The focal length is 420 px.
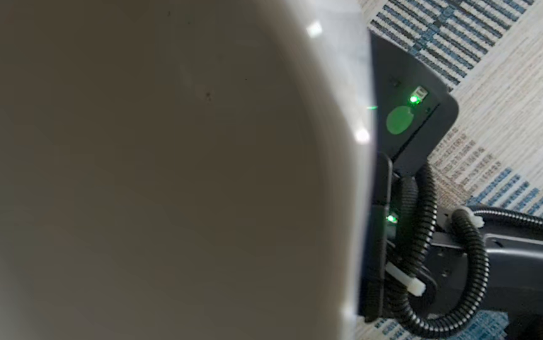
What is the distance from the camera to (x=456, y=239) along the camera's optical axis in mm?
297

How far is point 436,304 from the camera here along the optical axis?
0.288 meters

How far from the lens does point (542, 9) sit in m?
0.735

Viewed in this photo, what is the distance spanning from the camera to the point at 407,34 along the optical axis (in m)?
0.754

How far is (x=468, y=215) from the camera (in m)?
0.305

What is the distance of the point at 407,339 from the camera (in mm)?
807

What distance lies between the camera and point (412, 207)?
10.71 inches

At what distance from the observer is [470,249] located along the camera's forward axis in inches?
11.49

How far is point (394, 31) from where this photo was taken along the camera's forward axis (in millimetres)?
754

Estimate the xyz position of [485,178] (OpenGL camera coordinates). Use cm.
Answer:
(31.0, -0.9, -77.1)
